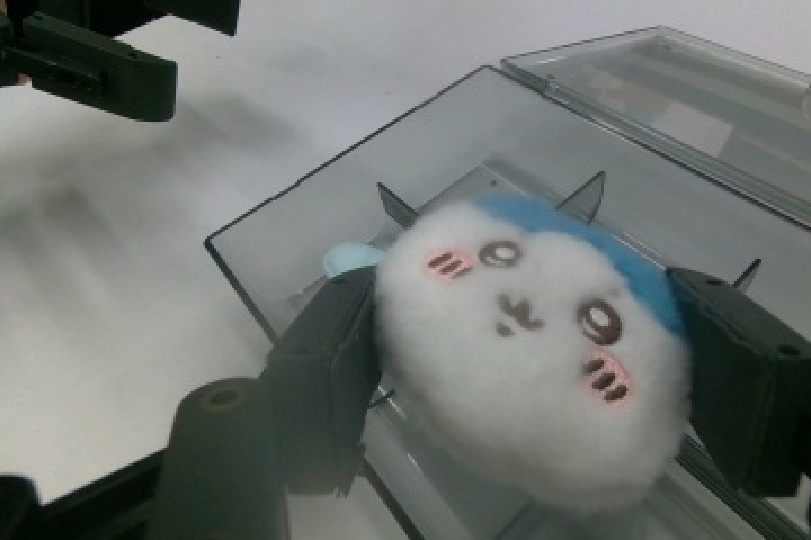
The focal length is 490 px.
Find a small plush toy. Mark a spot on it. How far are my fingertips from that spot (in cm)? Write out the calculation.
Where the fingertips would meet: pixel (515, 298), depth ≈ 11.2 cm
Small plush toy: pixel (535, 354), depth ≈ 7.5 cm
Forward = object depth − fingertip depth = 7.5 − 11.2 = -3.7 cm
Right of the fingertips ≈ 0.0 cm
Down from the fingertips ≈ 0.6 cm
Total distance = √(forward² + right² + down²) = √((-3.7)² + 0.0² + 0.6²) = 3.7 cm
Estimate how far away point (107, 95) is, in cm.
16.1
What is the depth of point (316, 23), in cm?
33.0
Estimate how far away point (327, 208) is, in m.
0.176
